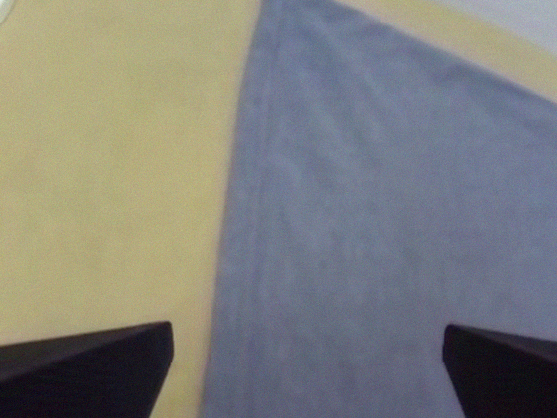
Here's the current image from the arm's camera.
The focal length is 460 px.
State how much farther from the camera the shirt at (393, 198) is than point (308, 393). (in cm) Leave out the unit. 6.2
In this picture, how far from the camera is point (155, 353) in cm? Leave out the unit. 9.7
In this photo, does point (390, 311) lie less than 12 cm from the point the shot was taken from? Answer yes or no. no
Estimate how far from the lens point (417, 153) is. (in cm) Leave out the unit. 30.7
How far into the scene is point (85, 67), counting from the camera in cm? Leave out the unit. 28.9
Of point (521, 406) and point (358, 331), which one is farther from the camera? point (358, 331)
